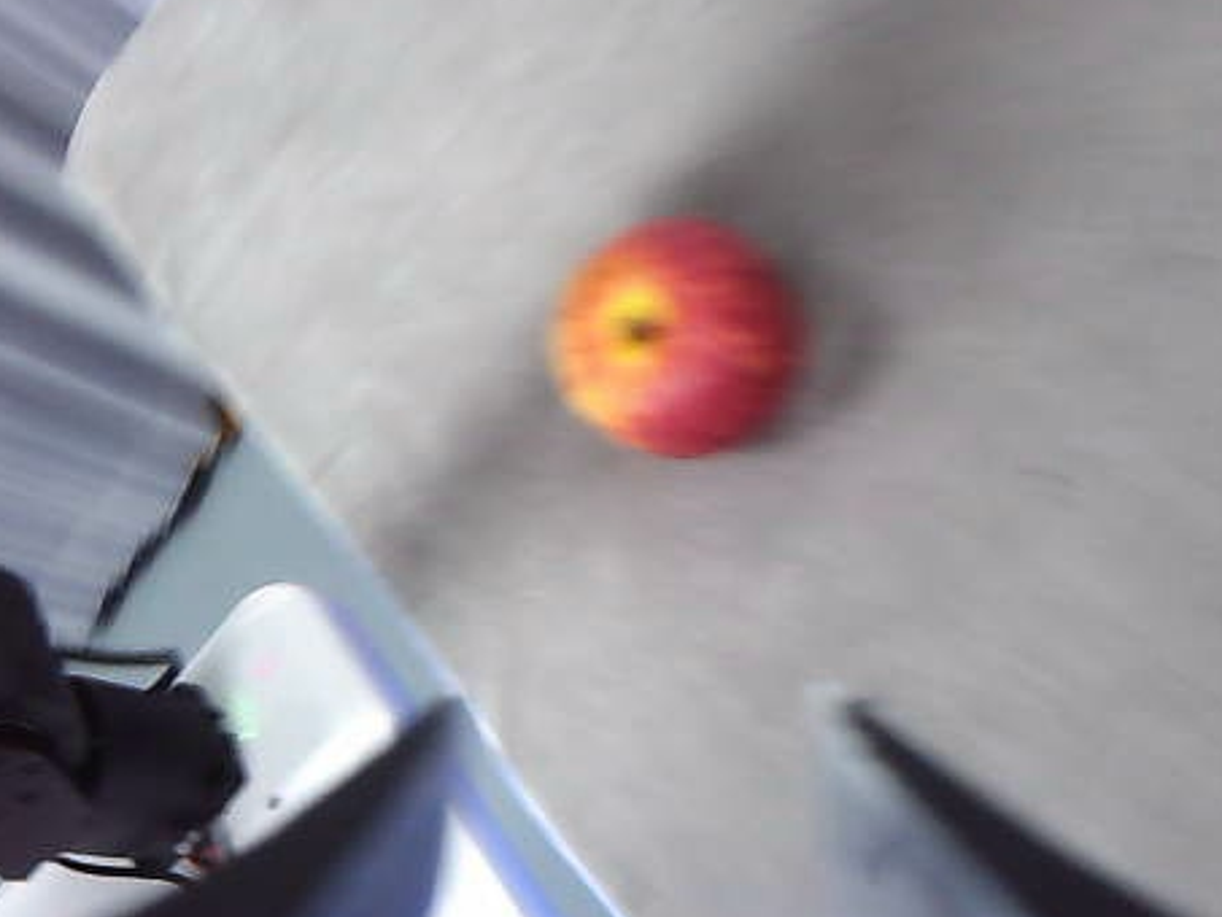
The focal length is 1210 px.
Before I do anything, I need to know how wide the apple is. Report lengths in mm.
76 millimeters
